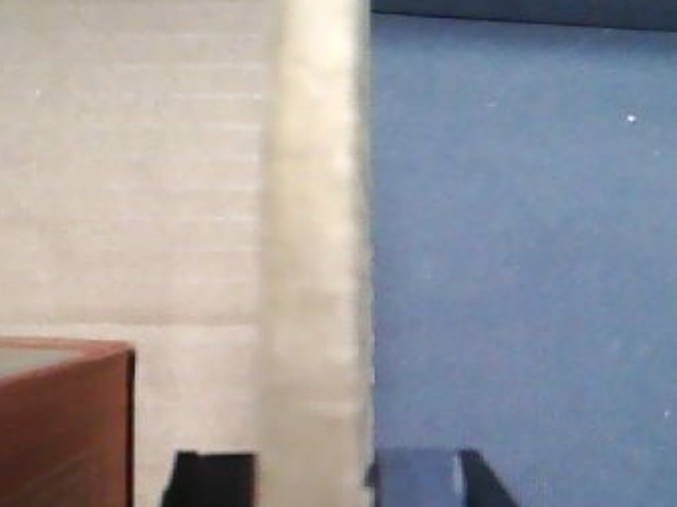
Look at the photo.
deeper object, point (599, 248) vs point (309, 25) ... point (599, 248)
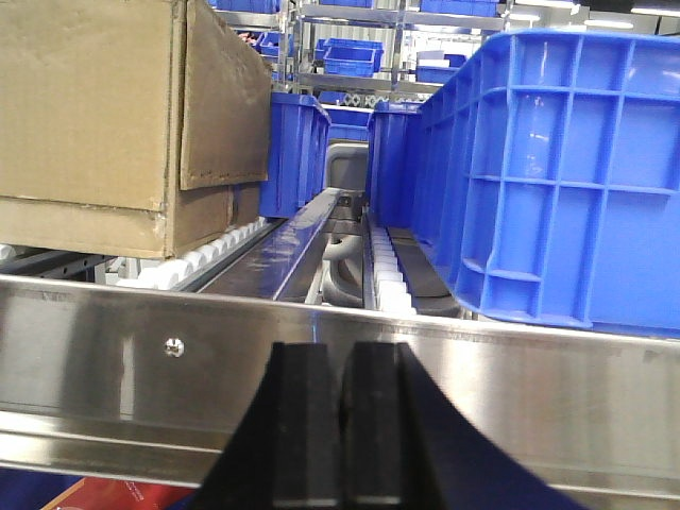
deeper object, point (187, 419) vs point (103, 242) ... point (103, 242)
